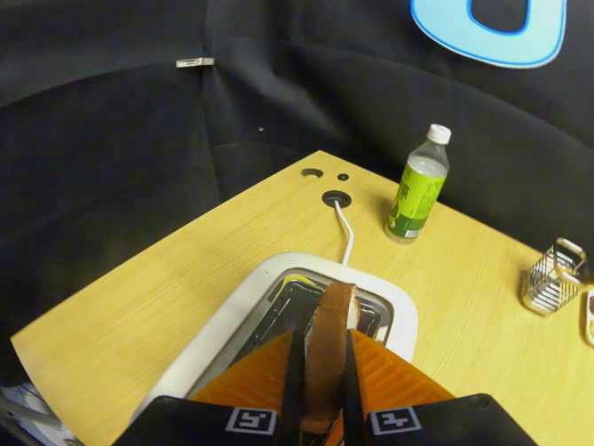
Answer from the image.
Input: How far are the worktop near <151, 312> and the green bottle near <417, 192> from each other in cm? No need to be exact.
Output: 41 centimeters.
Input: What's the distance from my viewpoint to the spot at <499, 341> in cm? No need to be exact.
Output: 30 centimeters.
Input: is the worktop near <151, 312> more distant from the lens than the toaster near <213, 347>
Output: Yep.
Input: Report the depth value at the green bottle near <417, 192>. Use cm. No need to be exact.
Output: 38 centimeters.
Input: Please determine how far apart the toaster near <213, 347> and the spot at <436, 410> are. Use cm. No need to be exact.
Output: 12 centimeters.
